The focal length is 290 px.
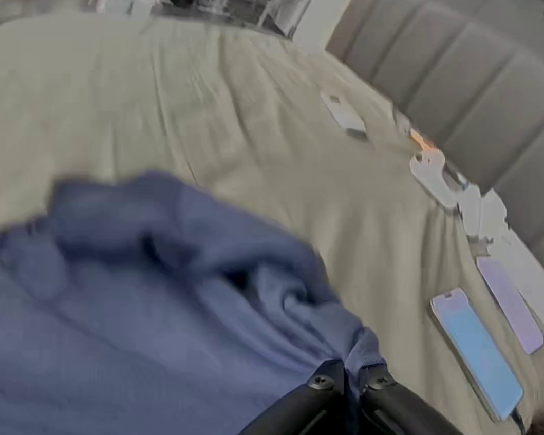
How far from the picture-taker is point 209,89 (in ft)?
1.433

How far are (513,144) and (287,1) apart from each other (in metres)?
3.991

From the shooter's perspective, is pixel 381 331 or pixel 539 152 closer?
pixel 381 331

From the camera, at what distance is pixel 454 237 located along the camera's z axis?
378 mm

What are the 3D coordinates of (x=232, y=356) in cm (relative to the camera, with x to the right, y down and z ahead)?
(-2.5, 7.5, 15.1)

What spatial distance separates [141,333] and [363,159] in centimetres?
39.2

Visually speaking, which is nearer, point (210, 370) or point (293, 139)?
point (210, 370)

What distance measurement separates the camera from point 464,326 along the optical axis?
0.244 meters

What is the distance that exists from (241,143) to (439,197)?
0.329m

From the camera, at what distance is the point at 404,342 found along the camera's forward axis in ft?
0.714

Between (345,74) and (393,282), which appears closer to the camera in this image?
(393,282)

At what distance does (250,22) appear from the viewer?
342.2 centimetres

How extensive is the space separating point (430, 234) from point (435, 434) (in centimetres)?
35.1

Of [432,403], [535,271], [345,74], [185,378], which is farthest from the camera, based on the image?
[345,74]

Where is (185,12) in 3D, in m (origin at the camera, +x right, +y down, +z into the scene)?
(-1.187, -2.410, 2.924)

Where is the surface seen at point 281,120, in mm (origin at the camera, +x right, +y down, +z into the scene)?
(10, -147, 436)

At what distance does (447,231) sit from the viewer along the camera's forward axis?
37.8 centimetres

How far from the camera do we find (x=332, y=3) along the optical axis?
2332 millimetres

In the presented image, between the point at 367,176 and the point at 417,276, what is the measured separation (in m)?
0.176

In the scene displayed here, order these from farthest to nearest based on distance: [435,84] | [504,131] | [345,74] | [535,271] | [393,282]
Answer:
[345,74]
[435,84]
[504,131]
[535,271]
[393,282]

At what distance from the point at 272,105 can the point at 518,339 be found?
0.508 meters

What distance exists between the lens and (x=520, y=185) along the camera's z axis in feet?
1.460

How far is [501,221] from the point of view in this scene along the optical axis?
0.405 m
